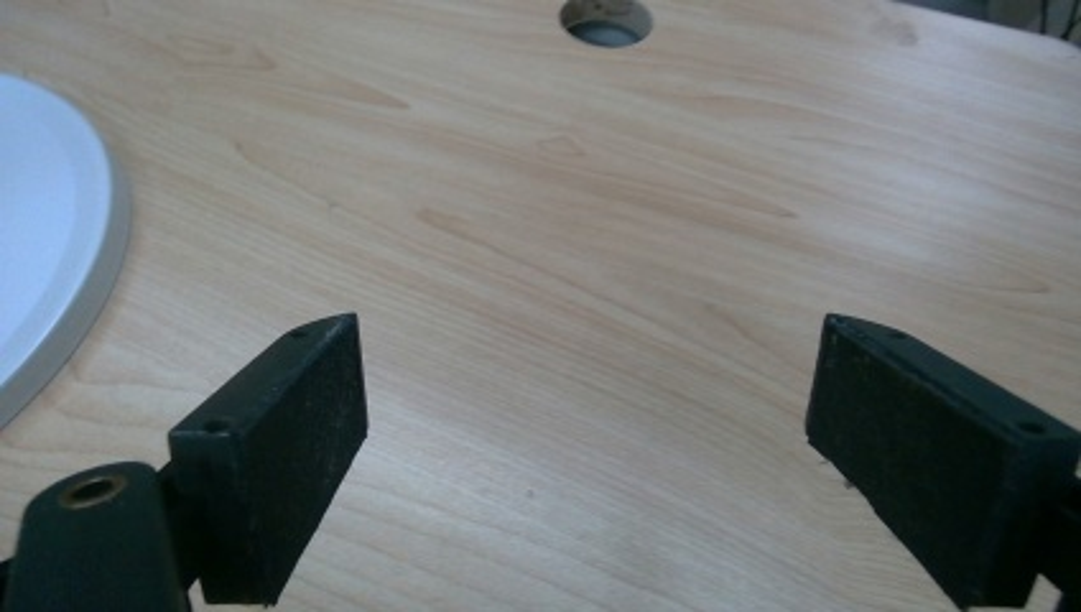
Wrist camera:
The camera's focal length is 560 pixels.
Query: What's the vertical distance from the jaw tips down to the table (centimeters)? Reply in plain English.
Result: The drop is 7.5 cm.
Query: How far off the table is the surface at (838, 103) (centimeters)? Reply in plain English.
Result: Its height is 0.0 cm.
